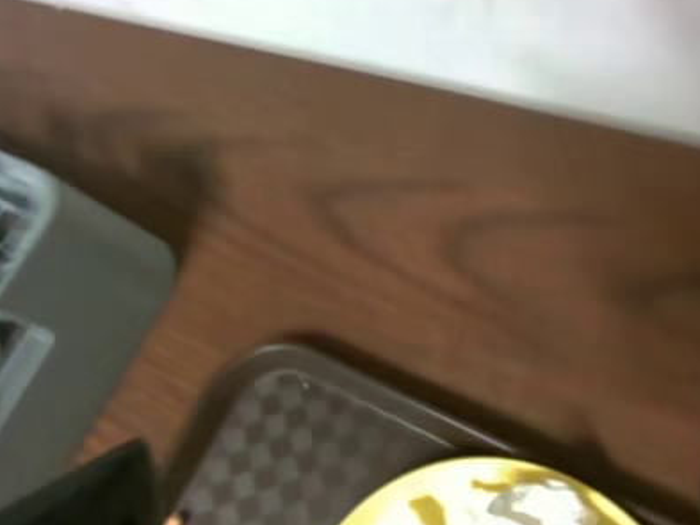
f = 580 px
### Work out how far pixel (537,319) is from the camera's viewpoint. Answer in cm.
31.1cm

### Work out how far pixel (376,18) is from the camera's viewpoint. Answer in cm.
36.2cm

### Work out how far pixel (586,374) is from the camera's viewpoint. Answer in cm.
29.2cm

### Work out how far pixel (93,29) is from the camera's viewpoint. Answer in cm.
51.3cm

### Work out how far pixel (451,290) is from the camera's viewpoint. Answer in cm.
33.2cm

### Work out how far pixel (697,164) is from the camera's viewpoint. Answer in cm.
31.7cm

